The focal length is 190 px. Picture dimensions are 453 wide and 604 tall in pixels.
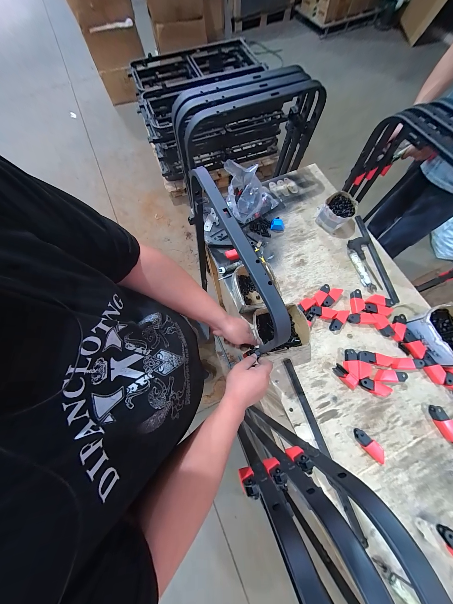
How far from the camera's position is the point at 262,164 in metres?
1.907

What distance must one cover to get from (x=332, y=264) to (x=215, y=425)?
683mm

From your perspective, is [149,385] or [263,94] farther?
[263,94]

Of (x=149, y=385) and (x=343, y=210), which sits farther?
(x=343, y=210)

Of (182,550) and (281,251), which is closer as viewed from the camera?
(182,550)

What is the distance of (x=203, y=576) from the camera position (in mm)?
1100

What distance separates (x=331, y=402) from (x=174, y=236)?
5.745 feet

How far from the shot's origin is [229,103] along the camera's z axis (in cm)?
55.7

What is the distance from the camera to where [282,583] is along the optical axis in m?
1.003

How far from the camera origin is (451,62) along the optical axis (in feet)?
2.249

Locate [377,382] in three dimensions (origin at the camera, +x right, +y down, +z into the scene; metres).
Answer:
(0.467, 0.250, 0.593)

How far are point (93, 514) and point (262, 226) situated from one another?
0.834 metres

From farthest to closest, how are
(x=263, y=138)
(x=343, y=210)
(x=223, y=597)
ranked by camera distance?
(x=263, y=138) → (x=223, y=597) → (x=343, y=210)

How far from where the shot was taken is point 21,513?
0.415 ft

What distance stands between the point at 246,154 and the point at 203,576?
10.260 ft

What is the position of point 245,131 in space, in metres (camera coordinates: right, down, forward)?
(0.160, -1.439, 1.616)

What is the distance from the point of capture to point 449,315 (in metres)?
0.638

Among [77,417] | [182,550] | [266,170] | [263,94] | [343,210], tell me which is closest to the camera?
[77,417]

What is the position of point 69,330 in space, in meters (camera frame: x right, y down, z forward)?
(-0.155, 0.029, 0.189)

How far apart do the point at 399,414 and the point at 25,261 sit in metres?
0.896

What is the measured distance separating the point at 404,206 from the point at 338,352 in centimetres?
120.0

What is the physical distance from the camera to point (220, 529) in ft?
3.894

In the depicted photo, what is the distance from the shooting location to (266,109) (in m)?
1.563
